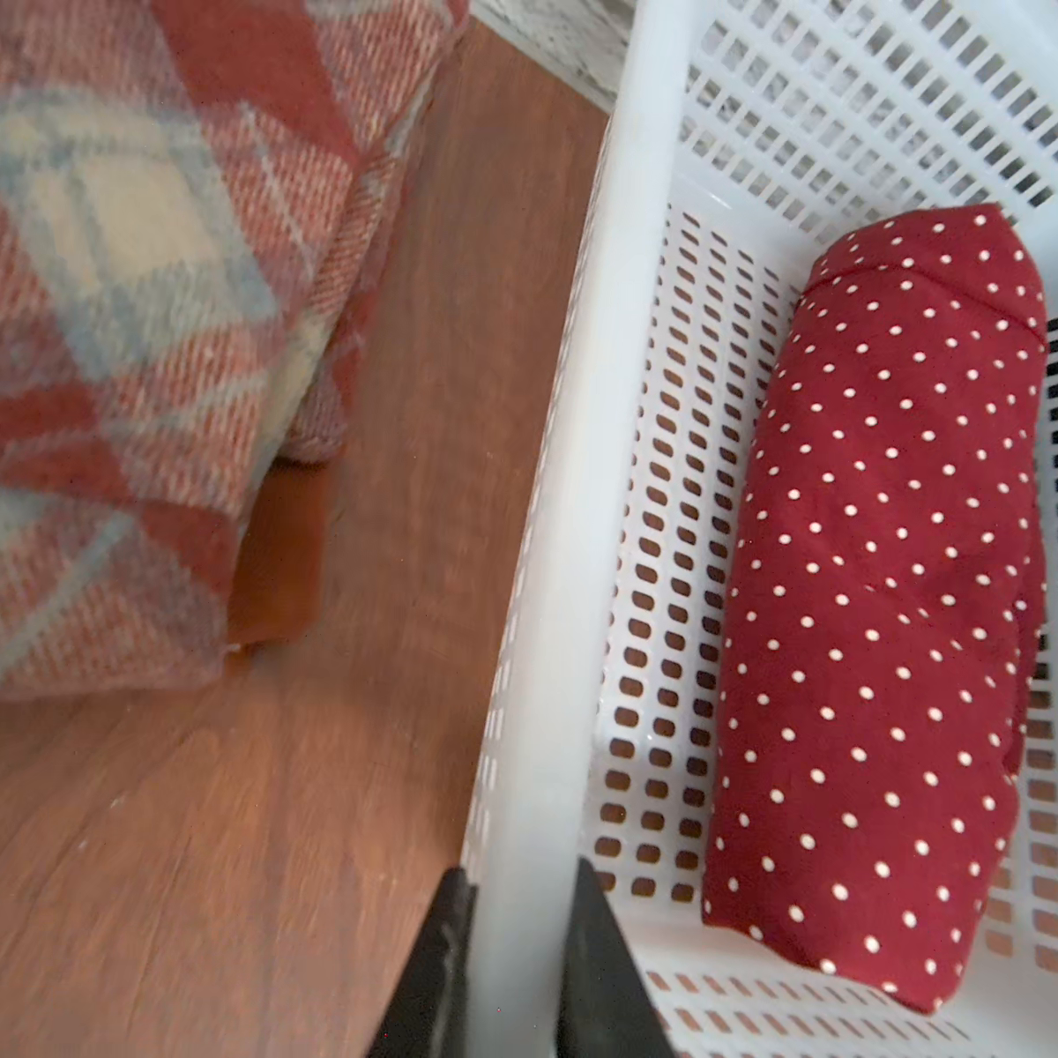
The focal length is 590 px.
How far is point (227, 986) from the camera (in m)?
0.144
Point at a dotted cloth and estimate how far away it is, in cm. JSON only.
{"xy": [888, 560], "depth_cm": 19.4}
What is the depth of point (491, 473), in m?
0.199
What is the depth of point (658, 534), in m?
0.220
